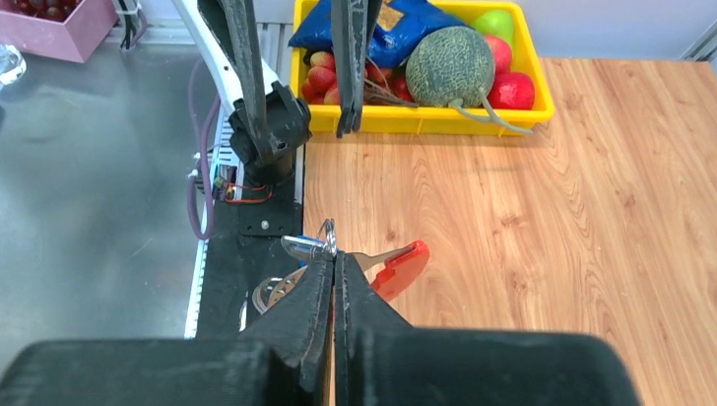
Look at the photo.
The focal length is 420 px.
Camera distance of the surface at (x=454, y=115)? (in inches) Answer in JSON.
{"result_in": 23.3}
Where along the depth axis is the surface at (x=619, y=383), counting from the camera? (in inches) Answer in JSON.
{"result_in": 1.3}
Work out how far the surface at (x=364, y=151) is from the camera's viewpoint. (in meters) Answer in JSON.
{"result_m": 0.622}
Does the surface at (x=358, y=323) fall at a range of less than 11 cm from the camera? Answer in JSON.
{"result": true}
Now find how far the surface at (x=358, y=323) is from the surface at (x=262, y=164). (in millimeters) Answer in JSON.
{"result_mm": 405}
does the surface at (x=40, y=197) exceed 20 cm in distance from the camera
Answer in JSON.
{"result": true}
